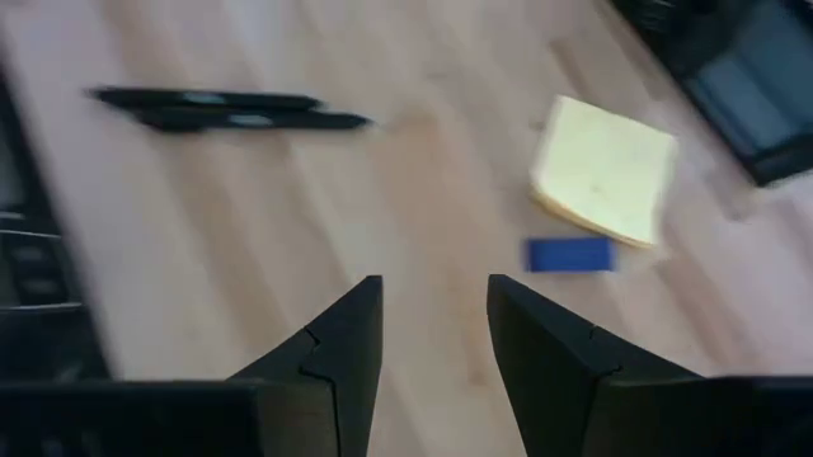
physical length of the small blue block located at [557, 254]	4.9 cm.
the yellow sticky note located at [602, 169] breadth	7.8 cm.
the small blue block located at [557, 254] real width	1.9 cm.
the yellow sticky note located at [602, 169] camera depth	24.8 cm.
